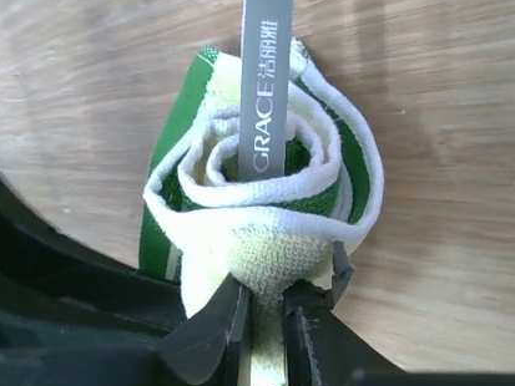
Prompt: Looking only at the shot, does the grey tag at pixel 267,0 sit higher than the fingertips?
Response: Yes.

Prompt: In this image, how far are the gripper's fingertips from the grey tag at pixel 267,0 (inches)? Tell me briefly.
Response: 3.1 in in a straight line.

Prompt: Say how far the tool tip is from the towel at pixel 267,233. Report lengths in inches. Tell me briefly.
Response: Looks like 1.4 in.

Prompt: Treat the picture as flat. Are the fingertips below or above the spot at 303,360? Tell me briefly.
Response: The fingertips appear above the spot at 303,360 in the picture.

